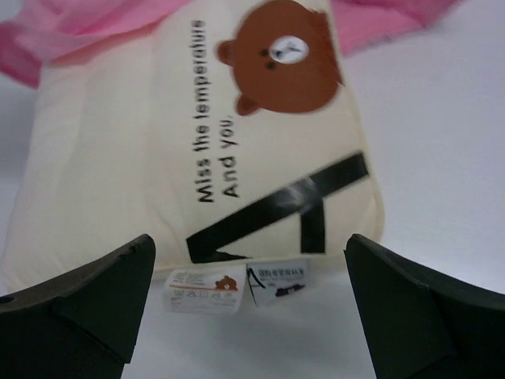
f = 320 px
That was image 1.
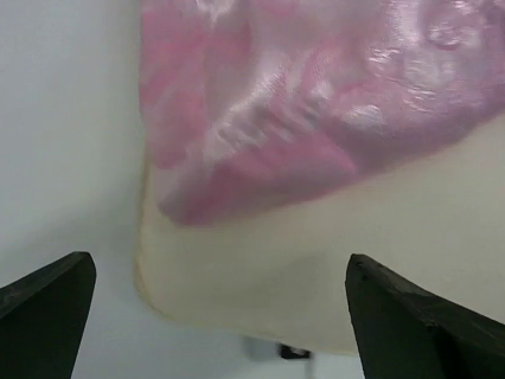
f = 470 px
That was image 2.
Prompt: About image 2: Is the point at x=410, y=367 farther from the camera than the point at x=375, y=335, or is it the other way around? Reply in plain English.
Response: In terms of distance to the camera, between the point at x=410, y=367 and the point at x=375, y=335 the larger belongs to the point at x=375, y=335.

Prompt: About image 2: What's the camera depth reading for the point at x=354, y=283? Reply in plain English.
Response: From the lens, the point at x=354, y=283 is about 14.2 centimetres away.

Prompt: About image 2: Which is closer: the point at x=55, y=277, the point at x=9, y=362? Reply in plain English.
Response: Looking at the point at x=55, y=277 and the point at x=9, y=362, what sits nearer the lens is the point at x=9, y=362.

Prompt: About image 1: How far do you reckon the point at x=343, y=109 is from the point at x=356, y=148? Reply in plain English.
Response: A string stretched from the point at x=343, y=109 to the point at x=356, y=148 would measure 2.8 centimetres.

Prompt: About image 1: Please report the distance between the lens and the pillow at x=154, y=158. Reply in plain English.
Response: Along the camera's viewing axis, the pillow at x=154, y=158 is 21.3 centimetres out.

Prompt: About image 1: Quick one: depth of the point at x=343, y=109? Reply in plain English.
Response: From where the picture was taken, the point at x=343, y=109 is about 19.8 centimetres away.

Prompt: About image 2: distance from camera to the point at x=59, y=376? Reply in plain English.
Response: In camera coordinates, the point at x=59, y=376 has a depth of 12.1 centimetres.

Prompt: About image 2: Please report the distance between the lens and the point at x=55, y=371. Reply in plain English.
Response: The camera is separated from the point at x=55, y=371 by 11.8 centimetres.

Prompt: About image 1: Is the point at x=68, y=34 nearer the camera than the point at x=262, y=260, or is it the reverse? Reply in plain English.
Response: Between the point at x=68, y=34 and the point at x=262, y=260, the one that comes first in depth is the point at x=262, y=260.

